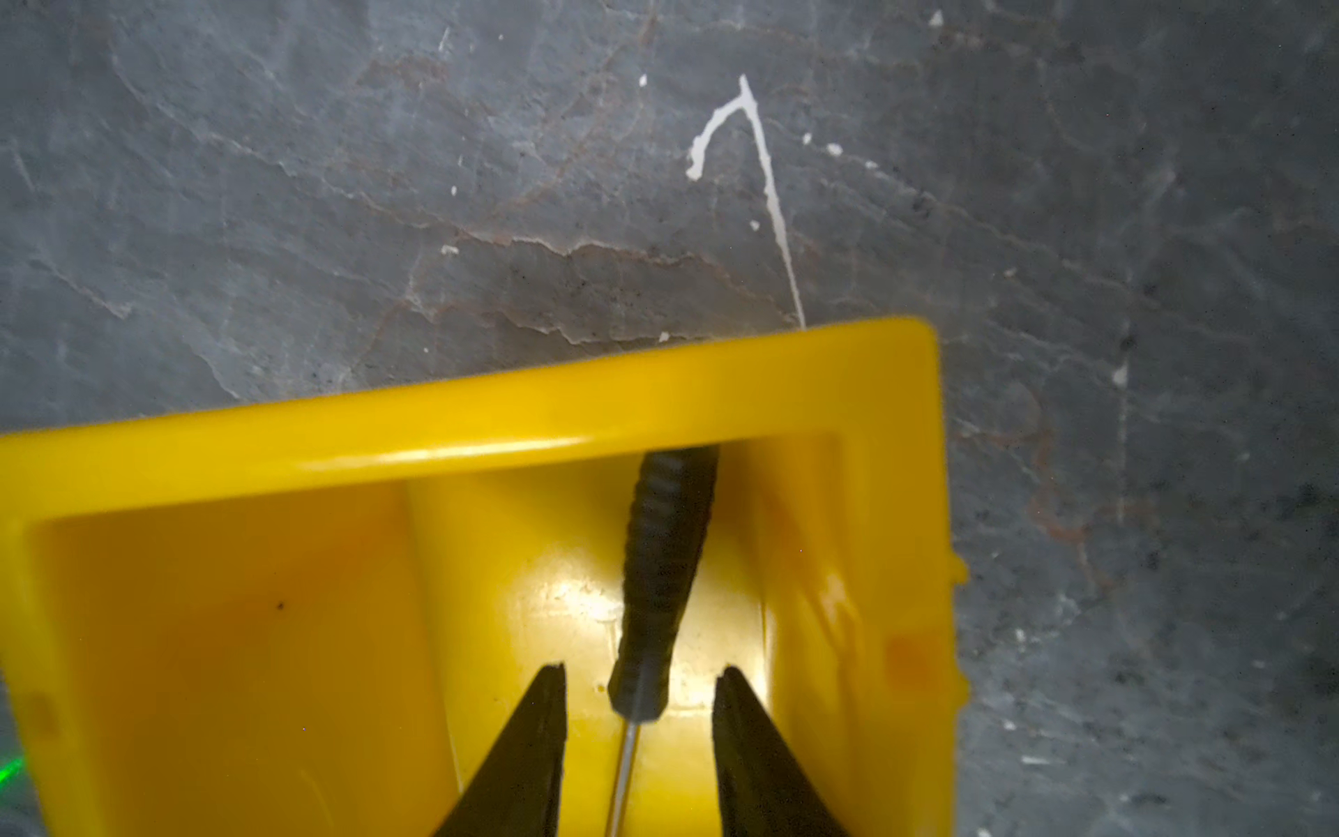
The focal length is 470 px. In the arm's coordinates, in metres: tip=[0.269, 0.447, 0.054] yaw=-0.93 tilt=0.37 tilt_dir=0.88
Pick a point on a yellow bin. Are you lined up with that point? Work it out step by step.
Yellow bin: at (295, 588)
Spot straight below the gripper: (656, 585)
Offset right in the picture: about -0.075 m
Offset up in the picture: about 0.015 m
Picture right, in the arm's axes = (cos(yaw), sin(yaw)) = (cos(-0.93), sin(-0.93)) = (0.598, -0.802)
Picture up, in the arm's axes = (-sin(yaw), cos(yaw)) = (0.802, 0.598)
Move = offset right * picture right + offset up * picture up = -0.075 * (0.598, -0.802) + 0.015 * (0.802, 0.598) = (-0.033, 0.069) m
New position = tip + move = (0.269, 0.447) + (-0.033, 0.069) = (0.236, 0.516) m
Distance to move = sqrt((-0.033)^2 + 0.069^2) = 0.076 m
Lined up (within 0.02 m)? 0.076 >= 0.02, so no
